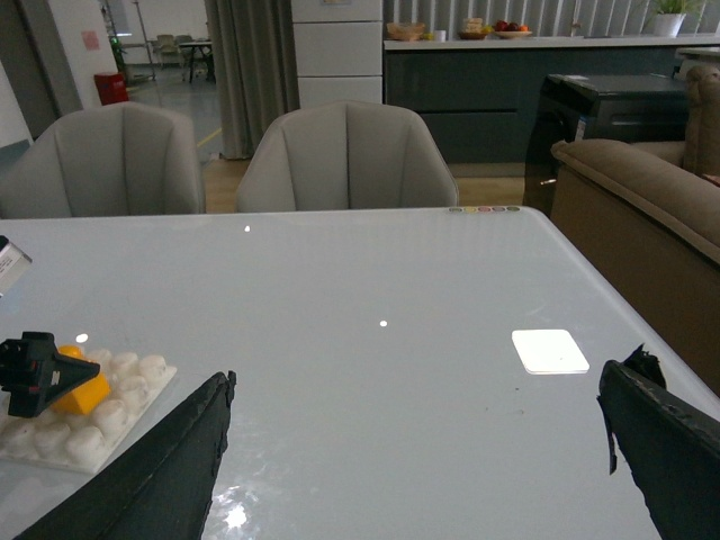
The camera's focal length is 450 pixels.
Along the camera's viewing axis, the point at (360, 388) is 463 mm out.
The point at (422, 440) is at a depth of 405 mm.
Of the point at (181, 511) and the point at (291, 415), the lower depth value goes to the point at (181, 511).
The estimated depth of the point at (387, 468) from the camera is 380 mm.
In this image, the depth of the point at (83, 125) is roughly 1051 mm.
The point at (387, 468) and the point at (83, 125) are 1086 mm apart.
Looking through the camera, the point at (23, 322) is about 584 mm away.
